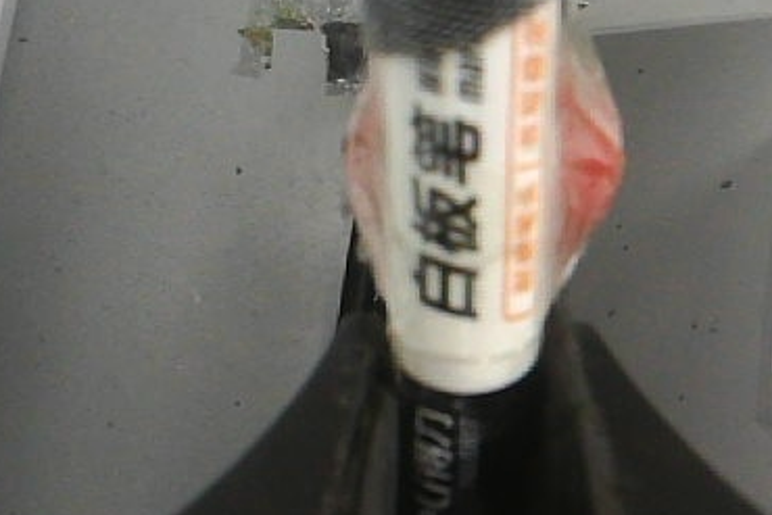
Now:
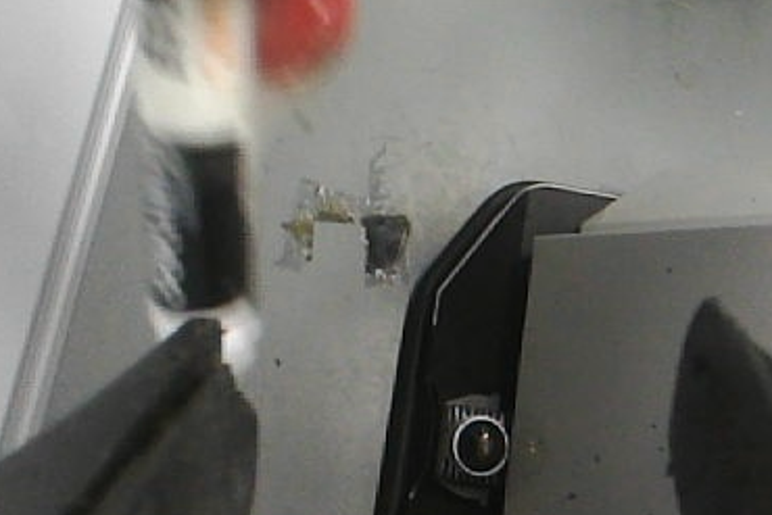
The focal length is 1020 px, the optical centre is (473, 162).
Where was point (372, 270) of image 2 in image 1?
[334, 79]
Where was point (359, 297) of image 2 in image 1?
[322, 106]
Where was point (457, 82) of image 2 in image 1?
out of view
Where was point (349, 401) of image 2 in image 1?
[313, 209]
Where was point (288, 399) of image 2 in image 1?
[251, 207]
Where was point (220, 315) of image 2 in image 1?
moved
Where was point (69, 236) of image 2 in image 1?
out of view
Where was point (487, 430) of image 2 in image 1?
hidden
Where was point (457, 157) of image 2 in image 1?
out of view
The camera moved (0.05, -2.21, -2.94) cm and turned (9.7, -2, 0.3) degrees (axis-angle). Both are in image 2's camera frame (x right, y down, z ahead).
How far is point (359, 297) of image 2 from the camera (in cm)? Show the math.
Match in image 1: (322, 106)
Lens distortion: small
Corrected for the turn = (322, 106) rotated by (-9.7, 2, -0.3) degrees = (358, 280)
Shift in y = 280 - 297 = -17 px
Pixels from centre = 280 - 162 = 118 px
Depth = (focal length * move down - pixels from centre * move ahead) / shift = (1020 * (-2.21) - 118 * (-2.94)) / (-17) = (-2254.2 - (-346.92)) / (-17) = -1907.28 / (-17) = 112.2 cm
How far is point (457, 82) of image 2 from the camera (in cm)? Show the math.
Match in image 1: out of view, so can't triangulate
Estimated depth: about 121.4 cm
